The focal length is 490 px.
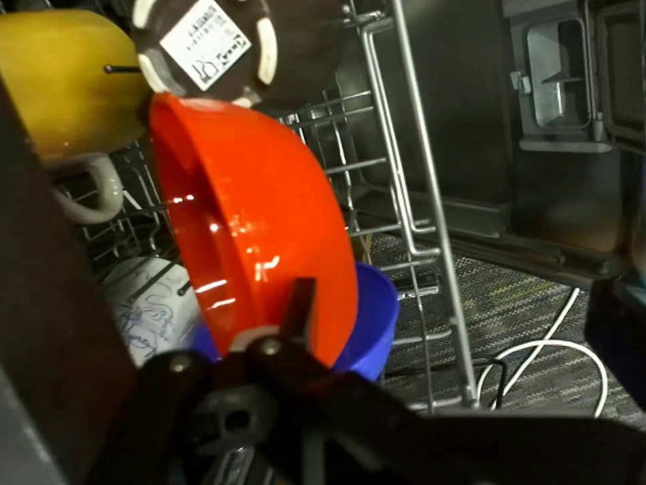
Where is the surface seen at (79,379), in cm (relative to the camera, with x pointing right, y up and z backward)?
(-6.0, -3.4, -12.8)

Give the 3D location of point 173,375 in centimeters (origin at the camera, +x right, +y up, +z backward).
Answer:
(-3.0, -2.7, -10.3)

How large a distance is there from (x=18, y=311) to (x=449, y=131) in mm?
472

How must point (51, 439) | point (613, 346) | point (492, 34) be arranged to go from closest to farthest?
point (51, 439) < point (613, 346) < point (492, 34)

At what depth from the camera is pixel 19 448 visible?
0.115 metres

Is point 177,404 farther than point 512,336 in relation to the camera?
No

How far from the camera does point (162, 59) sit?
220 millimetres

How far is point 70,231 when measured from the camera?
0.137 metres

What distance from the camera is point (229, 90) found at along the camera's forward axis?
0.222 m

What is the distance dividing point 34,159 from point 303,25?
15.1cm

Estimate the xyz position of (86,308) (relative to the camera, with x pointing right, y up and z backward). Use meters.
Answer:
(-0.062, -0.017, -0.136)

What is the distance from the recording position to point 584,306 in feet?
3.267

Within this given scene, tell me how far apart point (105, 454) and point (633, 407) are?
4.300ft

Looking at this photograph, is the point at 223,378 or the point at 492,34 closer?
the point at 223,378

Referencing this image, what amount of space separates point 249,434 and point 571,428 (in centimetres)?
6.9

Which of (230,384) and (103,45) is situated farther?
(103,45)

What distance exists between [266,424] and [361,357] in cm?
16.7

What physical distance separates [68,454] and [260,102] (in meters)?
0.157

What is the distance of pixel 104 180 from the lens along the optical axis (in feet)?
1.045

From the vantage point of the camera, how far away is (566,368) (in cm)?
107.5

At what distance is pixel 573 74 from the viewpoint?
1.121ft

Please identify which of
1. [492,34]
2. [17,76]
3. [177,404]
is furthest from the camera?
[492,34]

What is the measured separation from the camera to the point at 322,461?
0.317 ft
